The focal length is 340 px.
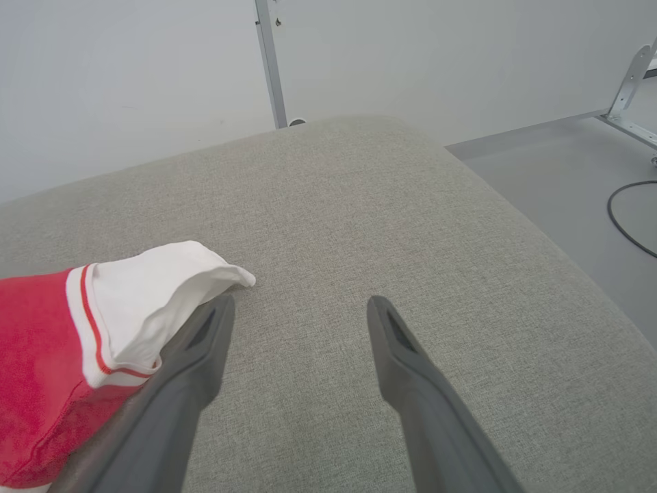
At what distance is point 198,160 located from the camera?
0.428 m

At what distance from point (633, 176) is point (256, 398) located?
113.6cm

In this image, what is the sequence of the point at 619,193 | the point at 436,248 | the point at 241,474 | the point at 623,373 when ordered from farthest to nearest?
the point at 619,193 > the point at 436,248 > the point at 623,373 > the point at 241,474

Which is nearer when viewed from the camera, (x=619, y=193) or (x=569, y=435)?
(x=569, y=435)

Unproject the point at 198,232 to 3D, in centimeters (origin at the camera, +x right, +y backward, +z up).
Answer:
(-12.6, -31.7, 1.3)

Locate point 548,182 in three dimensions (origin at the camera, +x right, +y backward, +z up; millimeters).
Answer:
(589, -957, 172)

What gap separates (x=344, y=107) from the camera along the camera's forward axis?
0.767 meters

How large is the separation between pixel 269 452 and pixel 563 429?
0.169 meters

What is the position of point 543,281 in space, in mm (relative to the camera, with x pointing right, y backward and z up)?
(164, -273, -27)

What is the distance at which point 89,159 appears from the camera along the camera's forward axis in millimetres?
583

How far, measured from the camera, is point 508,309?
25.5 centimetres

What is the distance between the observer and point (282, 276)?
277 mm

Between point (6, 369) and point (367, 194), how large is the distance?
31.6cm

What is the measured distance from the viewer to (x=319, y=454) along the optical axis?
7.66 inches

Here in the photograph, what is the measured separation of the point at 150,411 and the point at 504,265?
281 millimetres

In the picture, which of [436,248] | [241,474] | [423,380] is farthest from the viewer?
[436,248]

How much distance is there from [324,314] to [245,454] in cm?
10.3

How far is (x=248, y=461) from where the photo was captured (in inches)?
7.55

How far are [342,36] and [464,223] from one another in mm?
535

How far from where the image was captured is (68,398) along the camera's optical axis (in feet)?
0.571

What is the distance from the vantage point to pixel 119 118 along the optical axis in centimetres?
56.1

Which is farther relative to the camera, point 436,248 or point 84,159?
point 84,159

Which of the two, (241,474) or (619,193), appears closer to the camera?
(241,474)
